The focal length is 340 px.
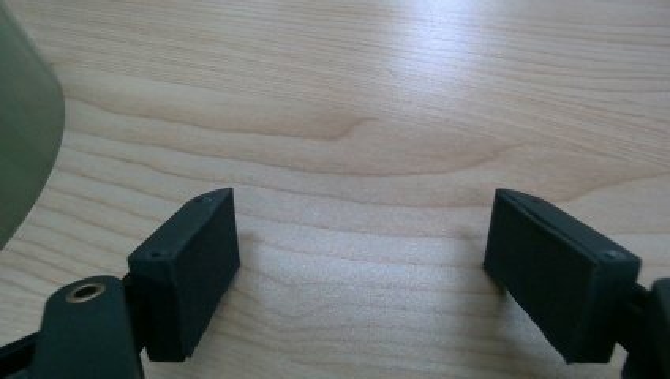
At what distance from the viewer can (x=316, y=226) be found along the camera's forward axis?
4.30 inches

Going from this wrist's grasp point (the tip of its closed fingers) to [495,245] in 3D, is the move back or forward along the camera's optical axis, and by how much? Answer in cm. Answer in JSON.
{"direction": "back", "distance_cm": 2.6}

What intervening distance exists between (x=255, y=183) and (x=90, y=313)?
6.7 centimetres

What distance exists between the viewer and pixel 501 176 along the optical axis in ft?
0.387

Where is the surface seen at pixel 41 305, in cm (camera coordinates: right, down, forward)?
(-8.4, 3.4, 9.8)

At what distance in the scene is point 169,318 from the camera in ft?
0.204

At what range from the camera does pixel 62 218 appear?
11.1 cm

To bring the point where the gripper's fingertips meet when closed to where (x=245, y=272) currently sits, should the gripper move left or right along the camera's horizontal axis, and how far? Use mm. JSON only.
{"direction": "left", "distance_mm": 35}

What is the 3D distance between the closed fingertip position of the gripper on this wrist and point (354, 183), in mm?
10

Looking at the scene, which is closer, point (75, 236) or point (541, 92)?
point (75, 236)

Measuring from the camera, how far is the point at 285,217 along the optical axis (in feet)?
0.364

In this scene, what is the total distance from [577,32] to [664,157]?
6.9cm

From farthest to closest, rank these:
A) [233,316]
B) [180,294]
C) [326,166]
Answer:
1. [326,166]
2. [233,316]
3. [180,294]

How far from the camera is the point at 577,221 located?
71mm

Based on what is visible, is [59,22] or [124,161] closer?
[124,161]

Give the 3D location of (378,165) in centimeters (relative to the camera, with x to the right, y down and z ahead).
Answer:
(1.6, -0.8, 12.0)

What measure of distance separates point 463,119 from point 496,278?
0.061 m

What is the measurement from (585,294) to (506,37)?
0.132 meters

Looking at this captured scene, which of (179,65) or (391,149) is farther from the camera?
(179,65)

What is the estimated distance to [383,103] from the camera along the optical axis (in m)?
0.135

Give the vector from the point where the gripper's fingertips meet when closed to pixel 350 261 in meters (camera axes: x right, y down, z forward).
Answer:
(-0.004, 0.015, -0.009)

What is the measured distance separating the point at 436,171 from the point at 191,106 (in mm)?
96

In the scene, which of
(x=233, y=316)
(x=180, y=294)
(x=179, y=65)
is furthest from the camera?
(x=179, y=65)

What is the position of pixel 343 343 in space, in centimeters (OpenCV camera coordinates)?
(0.3, 4.2, 9.2)

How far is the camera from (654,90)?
0.137 m

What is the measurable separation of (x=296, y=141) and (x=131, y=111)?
67mm

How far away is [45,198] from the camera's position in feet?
0.378
